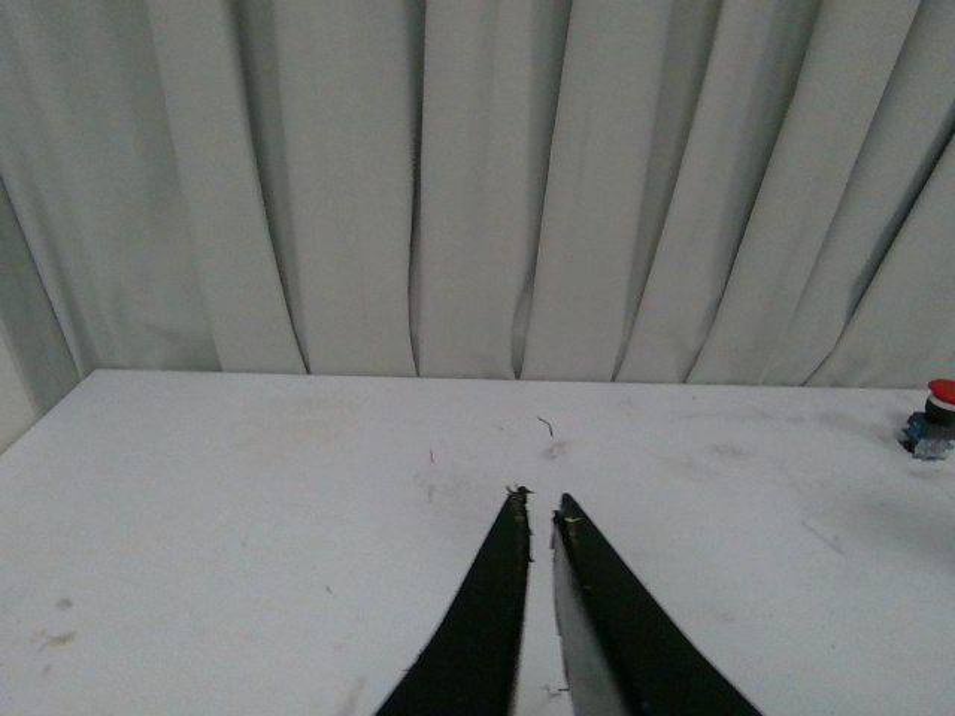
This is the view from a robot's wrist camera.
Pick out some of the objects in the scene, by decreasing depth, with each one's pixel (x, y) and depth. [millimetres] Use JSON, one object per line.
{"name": "red and blue object", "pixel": [928, 434], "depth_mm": 575}
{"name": "gray curtain", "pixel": [711, 191], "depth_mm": 543}

